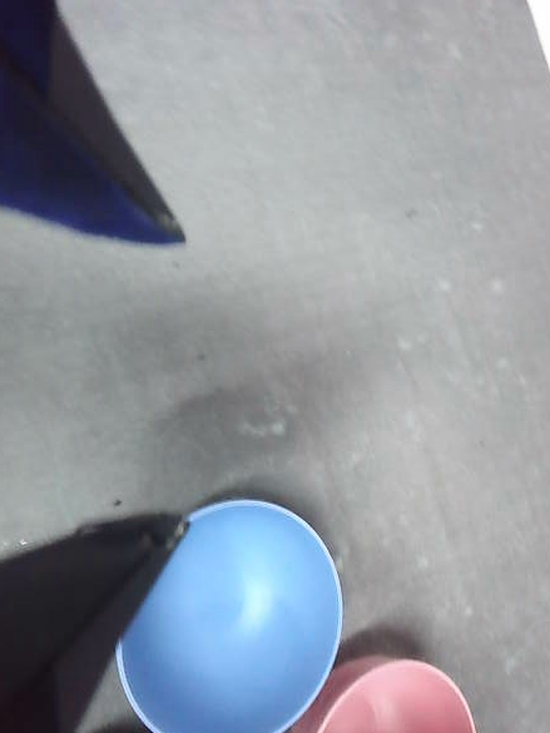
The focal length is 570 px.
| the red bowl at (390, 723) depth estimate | 0.470 m |
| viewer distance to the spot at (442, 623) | 0.515 m |
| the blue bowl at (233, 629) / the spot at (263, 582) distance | 0.039 m |
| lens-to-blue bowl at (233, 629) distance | 0.412 m |
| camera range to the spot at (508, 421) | 0.587 m |
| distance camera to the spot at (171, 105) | 0.459 m |
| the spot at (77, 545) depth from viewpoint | 0.113 m |
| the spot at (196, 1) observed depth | 0.482 m |
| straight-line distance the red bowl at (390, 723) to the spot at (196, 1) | 0.622 m |
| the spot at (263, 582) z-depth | 0.424 m |
